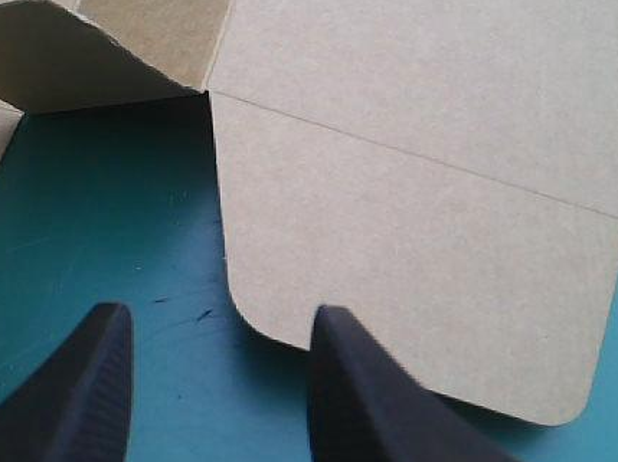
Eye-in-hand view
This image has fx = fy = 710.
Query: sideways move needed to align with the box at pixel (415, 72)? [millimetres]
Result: right by 90
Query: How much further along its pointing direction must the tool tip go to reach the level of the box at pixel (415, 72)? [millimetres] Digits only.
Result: 212
